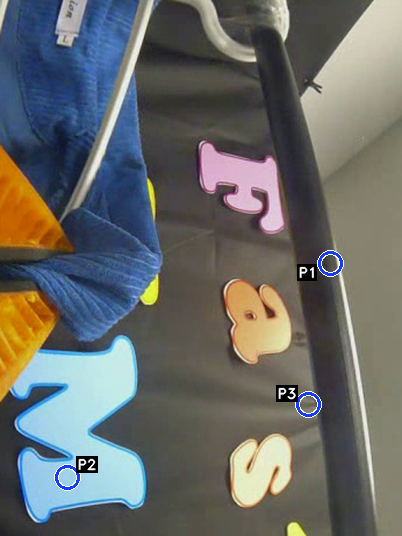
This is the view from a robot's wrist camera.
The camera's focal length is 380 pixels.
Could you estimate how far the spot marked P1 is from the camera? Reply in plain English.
The spot marked P1 sits 12.6cm from the camera.

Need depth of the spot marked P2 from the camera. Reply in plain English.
From the lens, the spot marked P2 is about 57.7cm away.

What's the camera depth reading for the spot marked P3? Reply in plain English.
From the viewpoint of this photo, the spot marked P3 is 98.0cm away.

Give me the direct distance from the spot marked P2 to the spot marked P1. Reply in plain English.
Between the spot marked P2 and the spot marked P1, the distance is 68.8cm.

